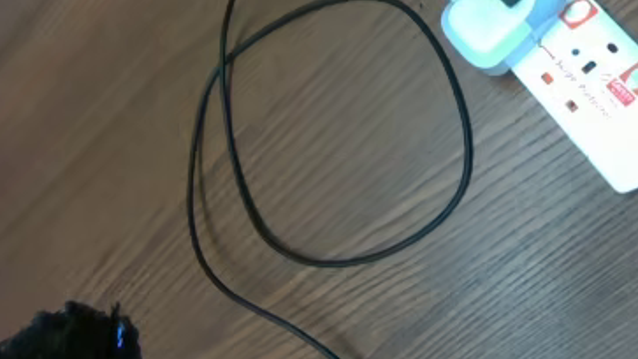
Measured at the fingertips, my distance to the pale adapter at (491, 16) is 26.5 cm.
